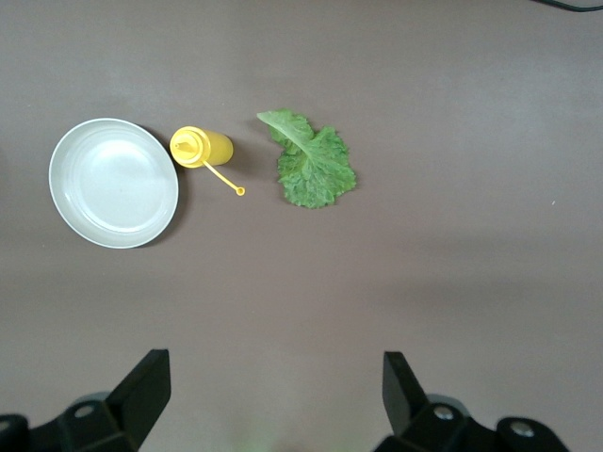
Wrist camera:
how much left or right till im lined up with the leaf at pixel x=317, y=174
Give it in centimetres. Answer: right 3.4
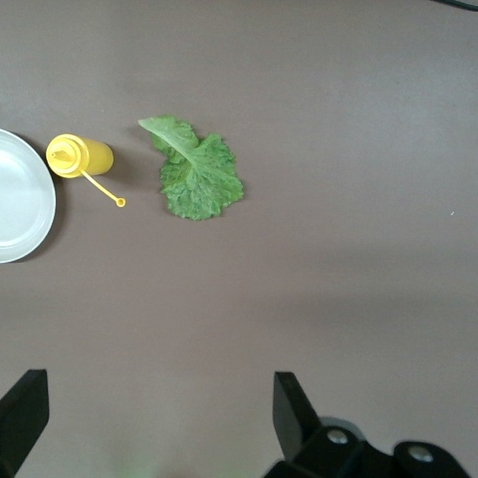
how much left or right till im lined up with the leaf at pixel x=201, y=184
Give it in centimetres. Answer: right 3.2
